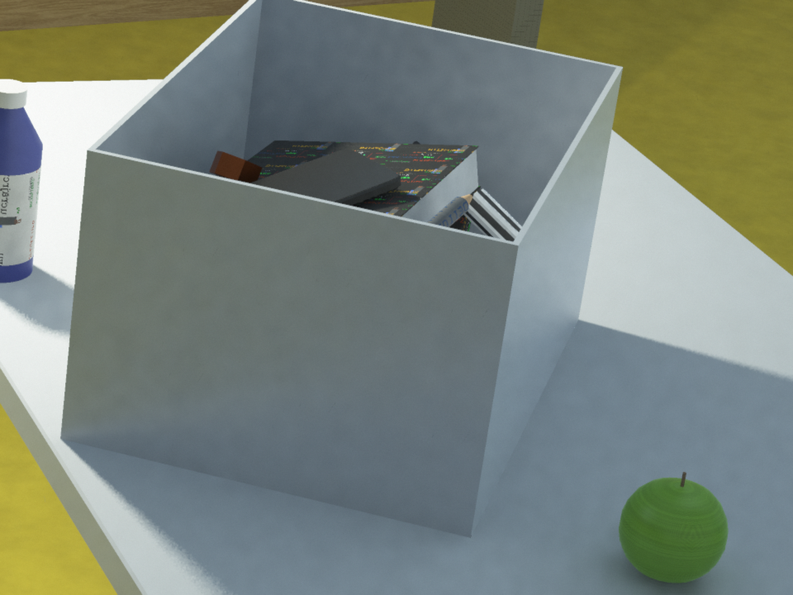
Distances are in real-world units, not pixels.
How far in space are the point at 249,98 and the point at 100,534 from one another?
51.8 centimetres

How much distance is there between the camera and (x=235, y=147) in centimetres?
221.5

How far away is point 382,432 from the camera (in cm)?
186.1

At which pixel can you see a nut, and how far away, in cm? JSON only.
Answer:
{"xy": [235, 168], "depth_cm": 198.7}

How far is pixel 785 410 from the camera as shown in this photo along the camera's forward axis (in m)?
2.128

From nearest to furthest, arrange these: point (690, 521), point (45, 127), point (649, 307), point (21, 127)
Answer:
1. point (690, 521)
2. point (21, 127)
3. point (649, 307)
4. point (45, 127)

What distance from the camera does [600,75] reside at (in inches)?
84.51

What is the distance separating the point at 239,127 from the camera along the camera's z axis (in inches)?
87.07

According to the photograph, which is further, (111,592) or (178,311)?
(111,592)

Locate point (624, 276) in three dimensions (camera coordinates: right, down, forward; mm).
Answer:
(195, -18, 2328)

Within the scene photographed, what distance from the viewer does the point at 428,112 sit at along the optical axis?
7.198ft

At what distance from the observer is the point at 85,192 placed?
1849 millimetres

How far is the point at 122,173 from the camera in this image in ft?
6.027

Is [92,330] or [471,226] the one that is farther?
[471,226]

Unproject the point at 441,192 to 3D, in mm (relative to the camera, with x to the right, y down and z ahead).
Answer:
(33, -77, 2011)

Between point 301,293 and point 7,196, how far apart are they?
0.377m

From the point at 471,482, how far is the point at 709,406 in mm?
323

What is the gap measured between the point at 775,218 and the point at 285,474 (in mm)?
2950
